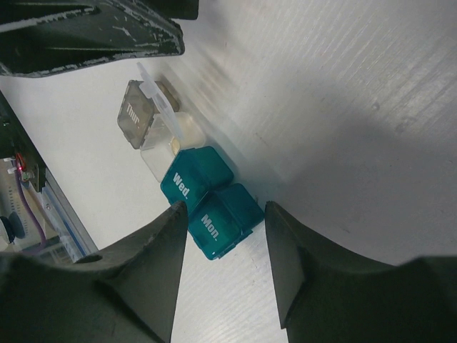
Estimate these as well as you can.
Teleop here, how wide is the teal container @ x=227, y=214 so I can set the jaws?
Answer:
Width-wise, the teal container @ x=227, y=214 comes in at 1.6 inches.
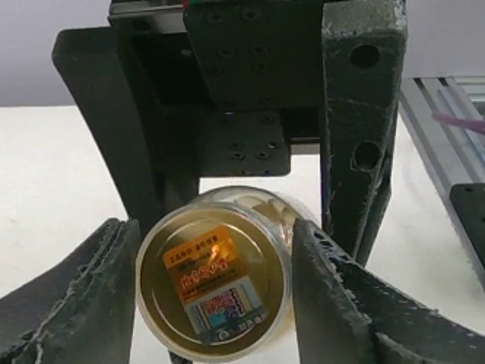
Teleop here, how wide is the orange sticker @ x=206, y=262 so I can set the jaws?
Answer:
Width-wise, the orange sticker @ x=206, y=262 comes in at 0.7 inches.
